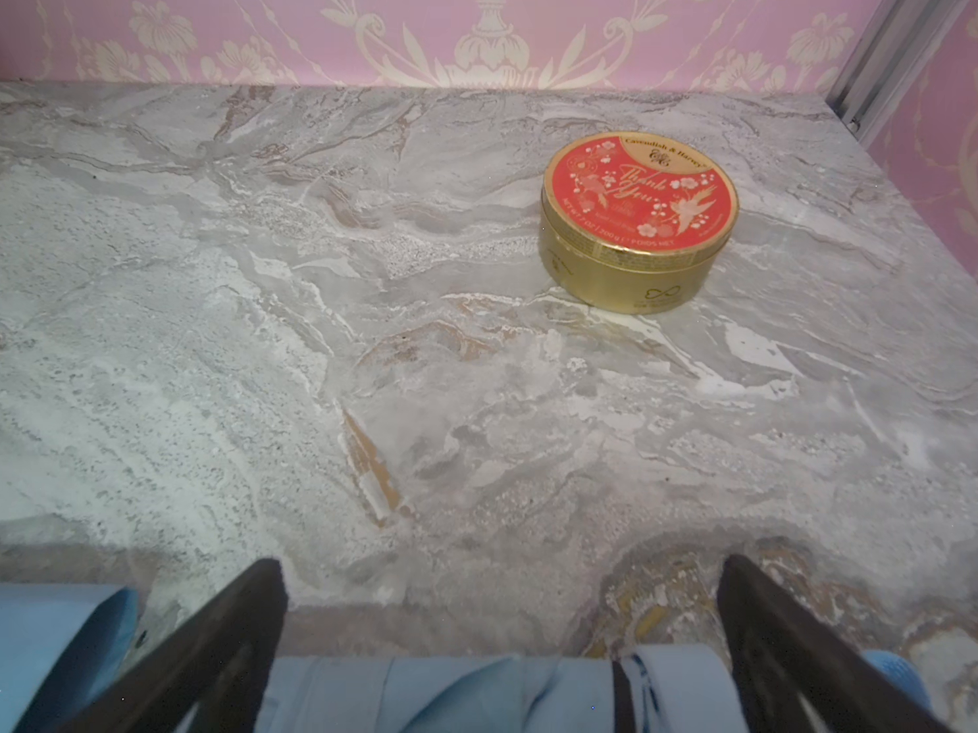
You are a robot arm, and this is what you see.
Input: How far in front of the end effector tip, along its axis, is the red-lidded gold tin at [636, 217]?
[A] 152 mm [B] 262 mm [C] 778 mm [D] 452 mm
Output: A
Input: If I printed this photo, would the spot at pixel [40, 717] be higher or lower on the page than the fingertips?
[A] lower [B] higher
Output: A
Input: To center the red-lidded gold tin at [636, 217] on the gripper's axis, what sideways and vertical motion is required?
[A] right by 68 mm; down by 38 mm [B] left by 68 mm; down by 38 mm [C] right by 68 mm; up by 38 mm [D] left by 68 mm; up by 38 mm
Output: C
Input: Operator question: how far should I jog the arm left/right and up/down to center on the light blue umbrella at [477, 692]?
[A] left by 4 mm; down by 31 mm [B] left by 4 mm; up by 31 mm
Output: A
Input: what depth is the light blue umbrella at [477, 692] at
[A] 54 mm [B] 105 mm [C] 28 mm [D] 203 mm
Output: B
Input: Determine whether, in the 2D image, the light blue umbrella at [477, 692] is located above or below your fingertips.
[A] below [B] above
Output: A
